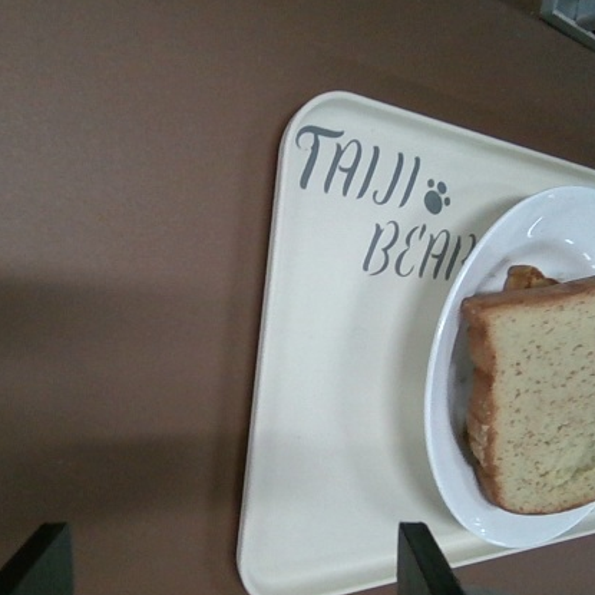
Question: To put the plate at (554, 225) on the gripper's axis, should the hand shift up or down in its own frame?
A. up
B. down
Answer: A. up

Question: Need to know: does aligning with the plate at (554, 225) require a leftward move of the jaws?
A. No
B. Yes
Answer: A. No

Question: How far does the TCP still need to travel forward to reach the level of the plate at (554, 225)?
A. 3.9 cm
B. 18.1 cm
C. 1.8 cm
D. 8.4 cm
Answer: B. 18.1 cm

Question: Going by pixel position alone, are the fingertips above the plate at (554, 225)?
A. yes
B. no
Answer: B. no

